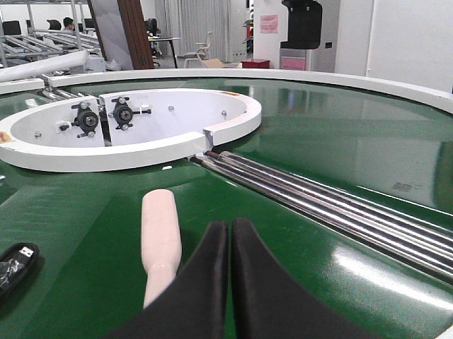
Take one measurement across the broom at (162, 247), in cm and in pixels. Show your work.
True span ≈ 3.9 cm
Edges: (141, 249), (181, 247)
Span in pixels = √((181 - 141)² + (249 - 247)²) = 40 px
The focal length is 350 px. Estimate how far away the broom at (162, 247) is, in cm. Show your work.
Distance from the camera = focal length · true span / span in pixels = 350 · 3.9 / 40 = 34.1 cm
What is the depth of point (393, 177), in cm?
58.4
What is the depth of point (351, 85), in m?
1.331
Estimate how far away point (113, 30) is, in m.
2.120
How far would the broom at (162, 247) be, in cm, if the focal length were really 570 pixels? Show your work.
Distance from the camera = focal length · true span / span in pixels = 570 · 3.9 / 40 = 55.6 cm
